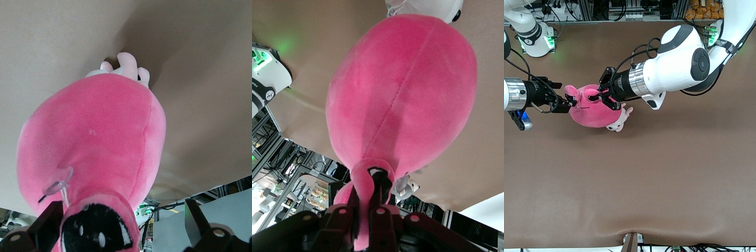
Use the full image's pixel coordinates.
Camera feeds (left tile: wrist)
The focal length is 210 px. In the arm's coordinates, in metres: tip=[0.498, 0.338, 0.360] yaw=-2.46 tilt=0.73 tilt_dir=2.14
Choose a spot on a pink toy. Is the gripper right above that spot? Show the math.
Pink toy: pixel (94, 144)
Where the gripper would land: (125, 194)
Error right in the image ≈ -0.028 m
Error up in the image ≈ 0.024 m
Image right, in the arm's axes = (cos(yaw), sin(yaw)) = (cos(-2.46), sin(-2.46)) = (-0.777, -0.630)
Image up, in the arm's axes = (-sin(yaw), cos(yaw)) = (0.630, -0.777)
Move = error right × image right + error up × image up = -0.028 × (-0.777, -0.630) + 0.024 × (0.630, -0.777) = (0.037, -0.001) m
Target = tip + move = (0.498, 0.338) + (0.037, -0.001) = (0.535, 0.337) m
Length of the move = √(0.037² + (-0.001)²) = 0.037 m
Lined up (within 0.02 m)? 0.037 ≥ 0.02, so no
